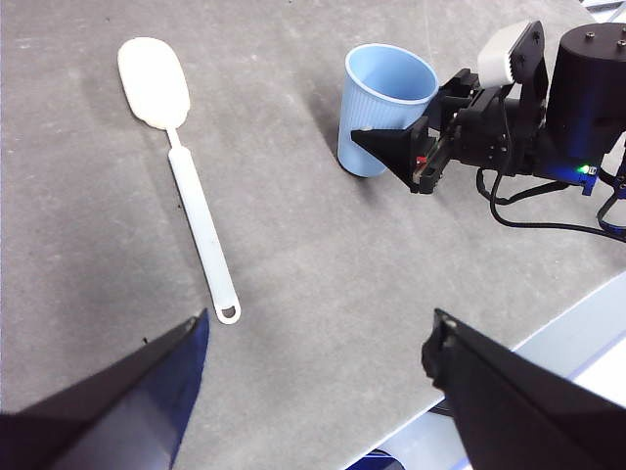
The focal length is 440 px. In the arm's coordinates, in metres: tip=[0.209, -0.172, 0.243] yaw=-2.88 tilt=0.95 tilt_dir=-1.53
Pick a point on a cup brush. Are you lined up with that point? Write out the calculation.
Cup brush: pixel (200, 235)
Going straight down, the gripper lands at: (228, 438)
Gap right in the image ~ -0.042 m
Gap up in the image ~ 0.151 m
Image right, in the arm's axes = (cos(yaw), sin(yaw)) = (cos(-2.88), sin(-2.88)) = (-0.966, -0.259)
Image up, in the arm's axes = (-sin(yaw), cos(yaw)) = (0.259, -0.966)
Move = gap right * image right + gap up * image up = -0.042 * (-0.966, -0.259) + 0.151 * (0.259, -0.966) = (0.080, -0.135) m
Target = tip + move = (0.209, -0.172) + (0.080, -0.135) = (0.289, -0.307) m
Distance to move = sqrt(0.080**2 + (-0.135)**2) = 0.157 m
Lined up (within 0.02 m)? 0.157 >= 0.02, so no
